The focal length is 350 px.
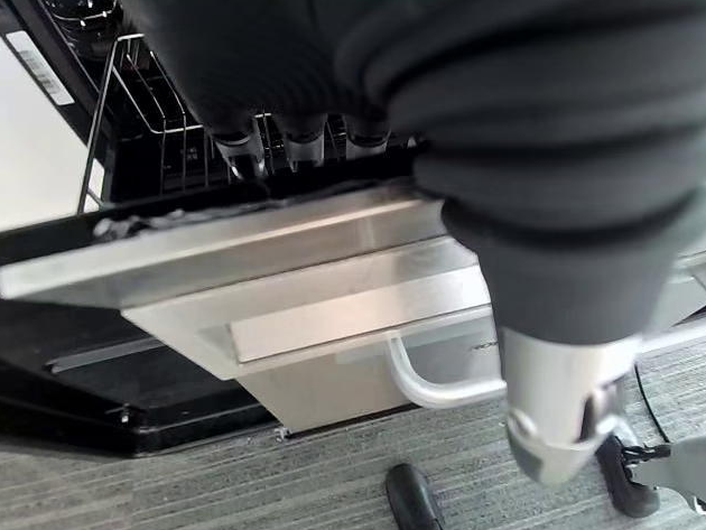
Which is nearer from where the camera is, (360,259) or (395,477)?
(360,259)

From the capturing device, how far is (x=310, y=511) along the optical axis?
57.6cm

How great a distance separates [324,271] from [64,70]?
0.398 metres

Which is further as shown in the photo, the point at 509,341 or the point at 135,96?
the point at 135,96

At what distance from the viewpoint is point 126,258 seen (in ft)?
0.257

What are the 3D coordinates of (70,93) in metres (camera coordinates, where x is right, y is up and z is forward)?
(-0.273, 0.165, 0.354)

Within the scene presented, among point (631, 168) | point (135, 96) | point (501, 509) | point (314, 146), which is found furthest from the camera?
point (501, 509)

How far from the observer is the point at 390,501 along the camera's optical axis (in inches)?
22.71

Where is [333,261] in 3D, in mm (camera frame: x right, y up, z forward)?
(-5, 1, 95)

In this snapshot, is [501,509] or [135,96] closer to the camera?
[135,96]

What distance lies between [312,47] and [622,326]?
0.267 feet

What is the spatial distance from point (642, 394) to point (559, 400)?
2.617 ft

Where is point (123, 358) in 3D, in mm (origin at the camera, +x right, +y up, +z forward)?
(-122, -50, 188)

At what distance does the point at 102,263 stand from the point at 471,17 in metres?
0.083

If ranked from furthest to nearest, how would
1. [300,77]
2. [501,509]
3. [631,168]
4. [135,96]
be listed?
[501,509], [135,96], [300,77], [631,168]

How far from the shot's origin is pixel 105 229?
80 mm

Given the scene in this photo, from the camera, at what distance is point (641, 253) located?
0.197ft

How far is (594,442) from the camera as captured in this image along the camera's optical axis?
0.084m

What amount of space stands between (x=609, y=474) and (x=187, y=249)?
79.1 centimetres

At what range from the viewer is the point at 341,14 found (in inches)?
2.30

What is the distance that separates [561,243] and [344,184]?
4.6 cm

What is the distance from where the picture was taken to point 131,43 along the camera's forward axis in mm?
334

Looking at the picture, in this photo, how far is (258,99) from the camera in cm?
8.2
